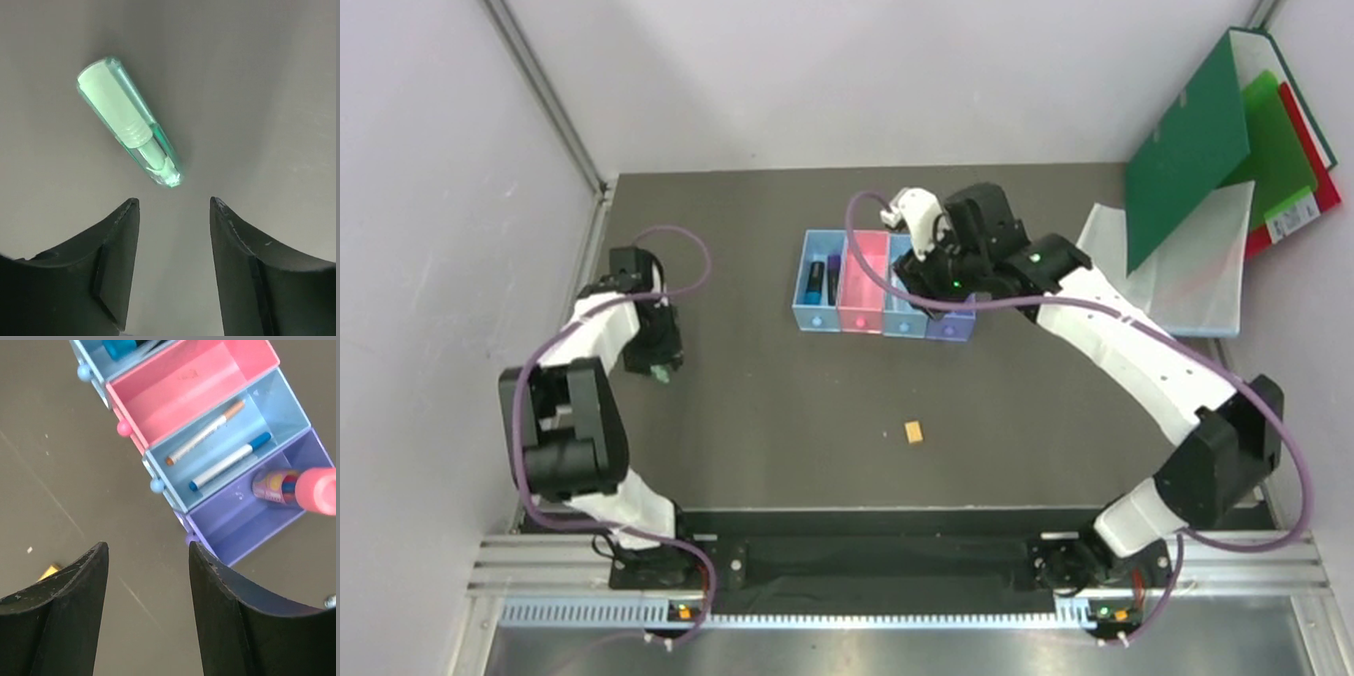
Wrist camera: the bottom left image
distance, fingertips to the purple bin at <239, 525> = 24cm
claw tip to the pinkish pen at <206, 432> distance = 24cm
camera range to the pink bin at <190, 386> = 34cm
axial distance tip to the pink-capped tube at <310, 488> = 9cm
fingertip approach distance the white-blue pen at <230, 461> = 19cm
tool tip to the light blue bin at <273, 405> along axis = 22cm
